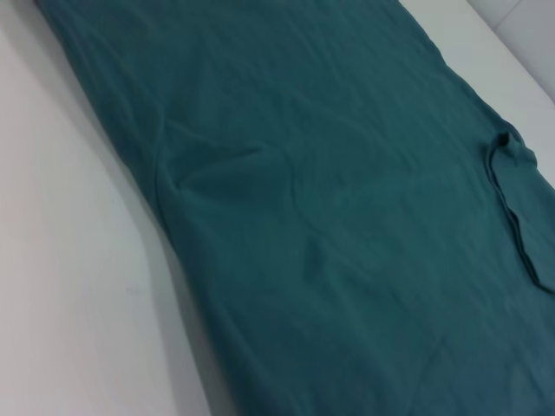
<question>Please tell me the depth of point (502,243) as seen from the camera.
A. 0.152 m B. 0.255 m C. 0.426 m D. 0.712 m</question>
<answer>C.</answer>
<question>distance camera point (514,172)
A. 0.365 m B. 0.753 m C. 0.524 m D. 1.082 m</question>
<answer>C.</answer>
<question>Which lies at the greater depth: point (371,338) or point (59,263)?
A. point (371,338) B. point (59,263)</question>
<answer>A.</answer>
